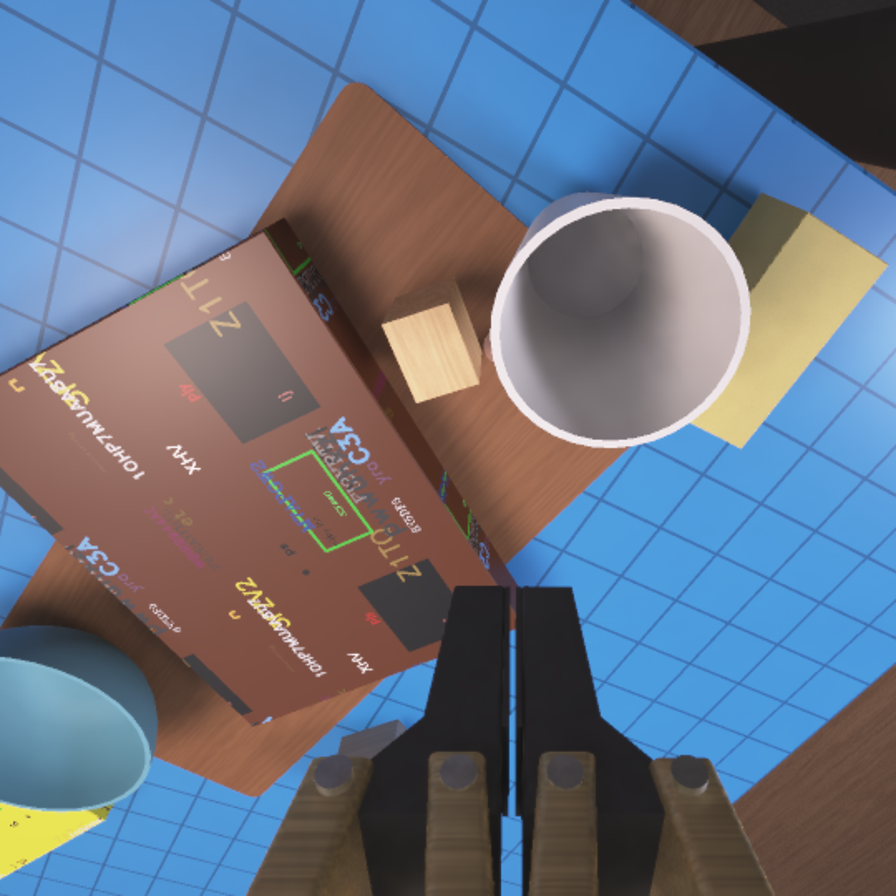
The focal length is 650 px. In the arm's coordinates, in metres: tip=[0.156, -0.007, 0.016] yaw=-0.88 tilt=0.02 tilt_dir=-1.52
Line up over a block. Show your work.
Block: at (433, 340)
Going straight down, the gripper lands at: (507, 378)
Offset right in the picture ≈ -0.031 m
Offset up in the picture ≈ -0.009 m (measured in the arm's xy plane; from this camera angle, the point appears above the landing spot)
Picture right, in the arm's axes = (cos(yaw), sin(yaw)) = (cos(-0.88), sin(-0.88)) = (0.637, -0.771)
Picture up, in the arm's axes = (-sin(yaw), cos(yaw)) = (0.771, 0.637)
Move = offset right · picture right + offset up · picture up = -0.031 · (0.637, -0.771) + (-0.009) · (0.771, 0.637) = (-0.027, 0.018) m
Goal = tip + move = (0.156, -0.007) + (-0.027, 0.018) = (0.129, 0.011) m
Length of the move = √((-0.027)² + 0.018²) = 0.032 m
Lined up before moving (within 0.02 m)? 0.032 ≥ 0.02, so no
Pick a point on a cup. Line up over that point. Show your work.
Cup: at (619, 319)
Going straight down, the gripper lands at: (507, 378)
Offset right in the picture ≈ 0.053 m
Offset up in the picture ≈ -0.008 m (measured in the arm's xy plane; from this camera angle, the point appears above the landing spot)
Picture right, in the arm's axes = (cos(yaw), sin(yaw)) = (cos(-0.88), sin(-0.88)) = (0.637, -0.771)
Picture up, in the arm's axes = (-sin(yaw), cos(yaw)) = (0.771, 0.637)
Move = offset right · picture right + offset up · picture up = 0.053 · (0.637, -0.771) + (-0.008) · (0.771, 0.637) = (0.028, -0.046) m
Goal = tip + move = (0.156, -0.007) + (0.028, -0.046) = (0.184, -0.053) m
Length of the move = √(0.028² + (-0.046)²) = 0.054 m
Lined up before moving (within 0.02 m)? 0.054 ≥ 0.02, so no
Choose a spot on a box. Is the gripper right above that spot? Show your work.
Box: at (239, 480)
Going straight down, the gripper lands at: (507, 378)
Offset right in the picture ≈ -0.133 m
Offset up in the picture ≈ -0.087 m
Picture right, in the arm's axes = (cos(yaw), sin(yaw)) = (cos(-0.88), sin(-0.88)) = (0.637, -0.771)
Picture up, in the arm's axes = (-sin(yaw), cos(yaw)) = (0.771, 0.637)
Move = offset right · picture right + offset up · picture up = -0.133 · (0.637, -0.771) + (-0.087) · (0.771, 0.637) = (-0.152, 0.047) m
Goal = tip + move = (0.156, -0.007) + (-0.152, 0.047) = (0.004, 0.040) m
Length of the move = √((-0.152)² + 0.047²) = 0.159 m
Lined up (within 0.02 m)? 0.159 ≥ 0.02, so no
